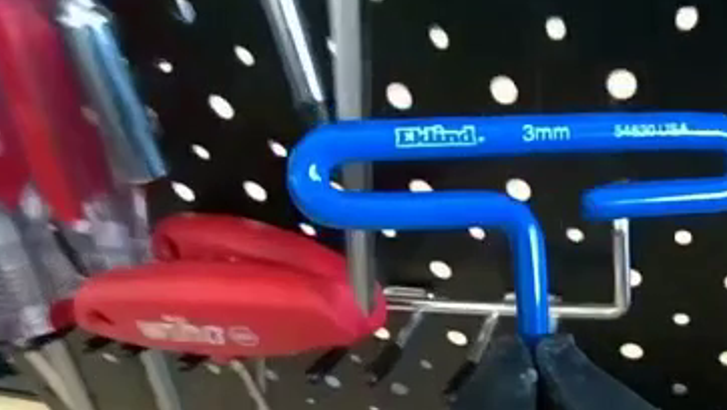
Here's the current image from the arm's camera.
Query: What's the distance to the peg board seen at (667,21) from the camera position?
Result: Relative to the camera, the peg board seen at (667,21) sits at a depth of 125 millimetres.
Query: What's the camera depth reading for the spot at pixel (695,298)?
Result: From the viewpoint of this photo, the spot at pixel (695,298) is 150 millimetres away.
Query: Estimate how far from the lens the blue T-handle hex key seen at (527,171) is.
Result: From the look of it, the blue T-handle hex key seen at (527,171) is 153 millimetres from the camera.
Query: Measure the spot at pixel (695,298) to the blue T-handle hex key seen at (527,171), straight line.
Result: The spot at pixel (695,298) and the blue T-handle hex key seen at (527,171) sit about 53 millimetres from each other.
Query: Any idea how far the peg board seen at (667,21) is from the spot at pixel (485,244)?
Result: A straight line from the peg board seen at (667,21) to the spot at pixel (485,244) would be 70 millimetres long.
Query: Given 84 millimetres, is the spot at pixel (424,5) nearer the camera than that?
Result: No
Query: Between the spot at pixel (424,5) and the spot at pixel (225,81), how far is it?
Result: The distance from the spot at pixel (225,81) to the spot at pixel (424,5) is 58 millimetres.
Query: Can you tell if the spot at pixel (235,19) is more than 400 millimetres away from the camera?
Result: No
